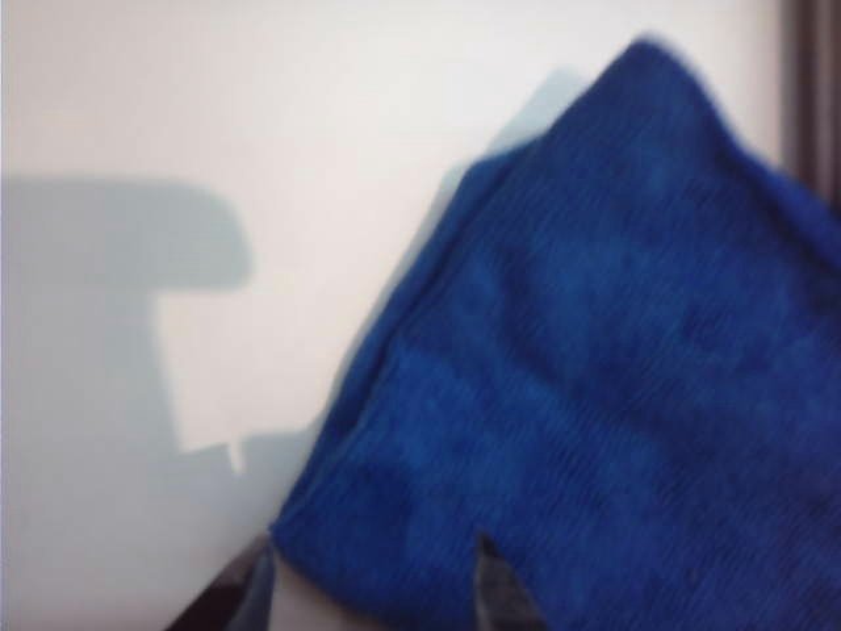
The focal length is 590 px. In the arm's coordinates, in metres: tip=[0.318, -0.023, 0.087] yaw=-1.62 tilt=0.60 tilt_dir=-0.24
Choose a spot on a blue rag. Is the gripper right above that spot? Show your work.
Blue rag: pixel (605, 396)
Where the gripper would land: (365, 497)
Gap right in the picture ≈ 0.060 m
Gap up in the picture ≈ 0.024 m
Picture right, in the arm's axes = (cos(yaw), sin(yaw)) = (cos(-1.62), sin(-1.62)) = (-0.049, -0.999)
Picture up, in the arm's axes = (-sin(yaw), cos(yaw)) = (0.999, -0.049)
Move = gap right * picture right + gap up * picture up = 0.060 * (-0.049, -0.999) + 0.024 * (0.999, -0.049) = (0.021, -0.061) m
Goal = tip + move = (0.318, -0.023) + (0.021, -0.061) = (0.339, -0.084) m
Length of the move = sqrt(0.021^2 + (-0.061)^2) = 0.065 m
Lined up (within 0.02 m)? 0.065 >= 0.02, so no
